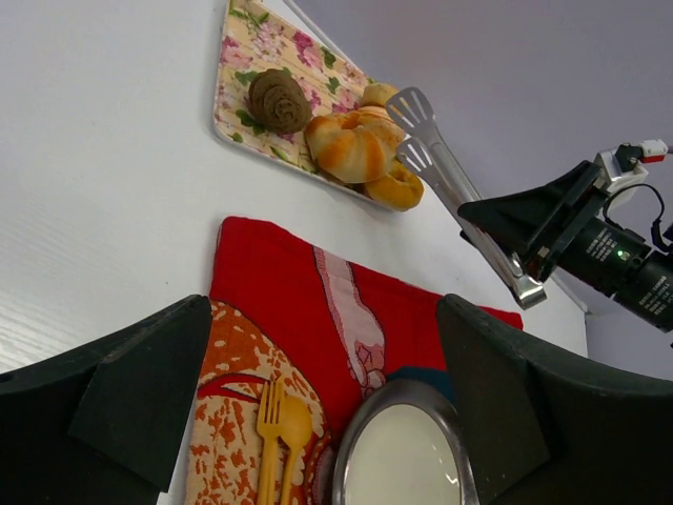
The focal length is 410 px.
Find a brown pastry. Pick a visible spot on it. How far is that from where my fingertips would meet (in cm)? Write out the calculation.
Where the fingertips would meet: at (323, 303), depth ≈ 14.9 cm
Brown pastry: at (279, 104), depth ≈ 41.2 cm
Forward = object depth − fingertip depth = 41.2 − 14.9 = 26.3 cm
Right of the fingertips ≈ -5.5 cm
Down from the fingertips ≈ -17.1 cm
Straight-line distance = √(forward² + right² + down²) = √(26.3² + (-5.5)² + (-17.1)²) = 31.8 cm
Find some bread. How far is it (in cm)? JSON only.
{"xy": [353, 144], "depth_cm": 45.9}
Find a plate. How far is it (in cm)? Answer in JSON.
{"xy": [403, 455], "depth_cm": 43.2}
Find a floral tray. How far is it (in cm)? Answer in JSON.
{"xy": [260, 41], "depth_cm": 49.8}
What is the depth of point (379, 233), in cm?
54.0
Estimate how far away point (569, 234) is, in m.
0.354
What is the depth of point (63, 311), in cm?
28.7
